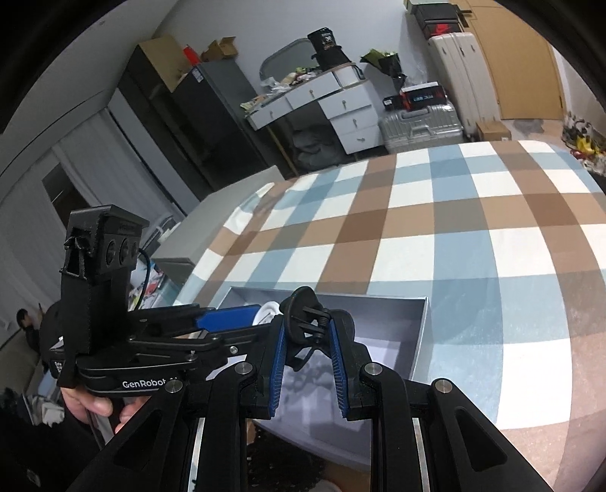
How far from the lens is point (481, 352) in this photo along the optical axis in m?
0.125

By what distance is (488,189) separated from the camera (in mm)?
224

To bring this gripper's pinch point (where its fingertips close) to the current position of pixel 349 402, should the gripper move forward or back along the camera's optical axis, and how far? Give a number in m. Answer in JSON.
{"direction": "back", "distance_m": 0.064}

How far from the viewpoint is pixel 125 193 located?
2.372 metres

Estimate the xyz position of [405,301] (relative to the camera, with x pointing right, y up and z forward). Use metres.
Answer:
(0.055, -0.022, 0.126)

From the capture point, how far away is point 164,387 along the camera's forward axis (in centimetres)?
6.0

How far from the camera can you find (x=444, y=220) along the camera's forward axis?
0.232m

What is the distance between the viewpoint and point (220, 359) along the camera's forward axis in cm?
11.9

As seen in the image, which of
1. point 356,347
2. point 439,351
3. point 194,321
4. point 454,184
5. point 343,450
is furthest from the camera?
point 454,184

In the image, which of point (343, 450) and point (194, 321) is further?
point (194, 321)

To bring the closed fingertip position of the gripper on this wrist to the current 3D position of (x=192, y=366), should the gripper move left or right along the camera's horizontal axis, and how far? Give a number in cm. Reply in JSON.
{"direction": "left", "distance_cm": 6.0}

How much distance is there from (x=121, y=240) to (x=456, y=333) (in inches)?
9.73

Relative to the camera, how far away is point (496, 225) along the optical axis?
0.186m

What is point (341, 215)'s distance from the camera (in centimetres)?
34.3

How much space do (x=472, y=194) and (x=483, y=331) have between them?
18.8 centimetres

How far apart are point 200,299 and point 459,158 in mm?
505

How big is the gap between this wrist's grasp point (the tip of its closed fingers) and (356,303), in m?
0.038

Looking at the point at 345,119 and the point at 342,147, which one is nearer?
the point at 345,119

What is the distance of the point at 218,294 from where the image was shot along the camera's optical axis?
359 millimetres

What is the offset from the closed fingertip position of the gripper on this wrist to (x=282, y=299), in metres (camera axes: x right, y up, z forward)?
(-0.023, 0.007, 0.059)

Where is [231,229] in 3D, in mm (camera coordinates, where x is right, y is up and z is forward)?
(-169, 72, 486)

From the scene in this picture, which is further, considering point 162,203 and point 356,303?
point 162,203

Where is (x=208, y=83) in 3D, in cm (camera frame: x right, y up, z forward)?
(-82.0, 145.6, 134.5)

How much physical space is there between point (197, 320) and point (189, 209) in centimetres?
321.3

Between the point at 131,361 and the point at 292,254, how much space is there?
0.861ft

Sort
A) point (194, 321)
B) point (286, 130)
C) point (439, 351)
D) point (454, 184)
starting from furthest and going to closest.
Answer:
point (286, 130) → point (454, 184) → point (194, 321) → point (439, 351)

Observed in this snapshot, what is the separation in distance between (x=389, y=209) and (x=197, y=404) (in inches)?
11.85
